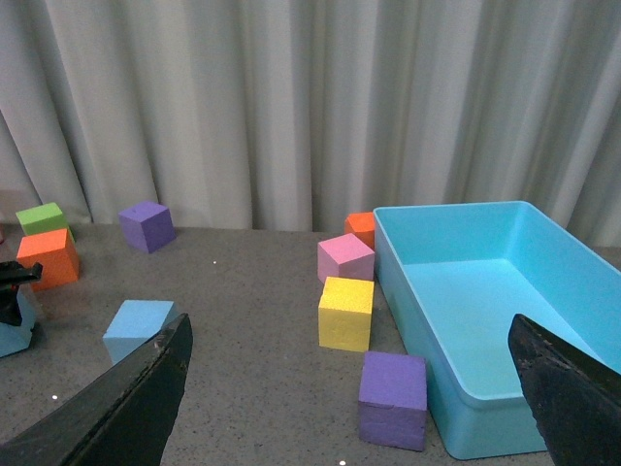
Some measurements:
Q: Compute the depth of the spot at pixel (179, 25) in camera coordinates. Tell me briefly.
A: The spot at pixel (179, 25) lies at roughly 54.7 cm from the camera.
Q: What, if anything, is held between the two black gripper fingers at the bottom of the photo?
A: Nothing
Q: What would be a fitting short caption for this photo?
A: Colorful blocks beside an empty blue bin
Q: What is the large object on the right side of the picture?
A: It is an empty, open-topped light blue bin.
